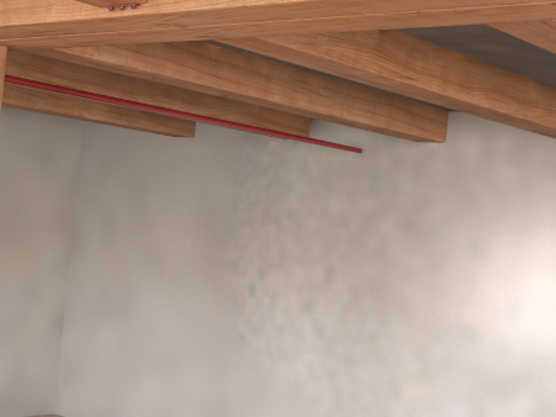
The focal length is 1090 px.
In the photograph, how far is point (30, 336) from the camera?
1181 centimetres

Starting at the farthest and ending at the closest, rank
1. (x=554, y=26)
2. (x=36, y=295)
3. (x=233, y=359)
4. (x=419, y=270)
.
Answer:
(x=36, y=295)
(x=233, y=359)
(x=419, y=270)
(x=554, y=26)

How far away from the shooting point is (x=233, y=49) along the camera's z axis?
7.09 m

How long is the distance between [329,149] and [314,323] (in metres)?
1.60

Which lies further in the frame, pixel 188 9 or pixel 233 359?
pixel 233 359

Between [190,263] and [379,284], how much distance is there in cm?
229

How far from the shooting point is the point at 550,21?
415 cm

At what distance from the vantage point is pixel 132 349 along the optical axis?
37.5ft

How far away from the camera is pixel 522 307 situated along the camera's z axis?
8.71 m

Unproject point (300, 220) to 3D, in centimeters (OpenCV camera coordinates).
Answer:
(21, 11, 1019)

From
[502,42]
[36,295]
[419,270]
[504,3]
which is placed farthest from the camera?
[36,295]

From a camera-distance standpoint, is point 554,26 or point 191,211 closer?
point 554,26

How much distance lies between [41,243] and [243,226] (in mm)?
2574

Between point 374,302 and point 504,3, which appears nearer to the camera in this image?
point 504,3

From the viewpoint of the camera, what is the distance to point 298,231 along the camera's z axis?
10.2m

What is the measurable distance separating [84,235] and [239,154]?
93.1 inches

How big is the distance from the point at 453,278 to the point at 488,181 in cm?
85

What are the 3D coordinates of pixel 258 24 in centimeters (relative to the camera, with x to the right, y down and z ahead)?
(-8, -76, 450)

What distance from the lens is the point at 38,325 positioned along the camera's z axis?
11.9 m

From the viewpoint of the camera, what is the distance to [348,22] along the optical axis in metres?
4.30

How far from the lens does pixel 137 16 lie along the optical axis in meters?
4.58

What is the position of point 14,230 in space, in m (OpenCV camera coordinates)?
(-2.80, 0.23, 11.57)

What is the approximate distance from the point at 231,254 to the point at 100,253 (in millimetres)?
1895
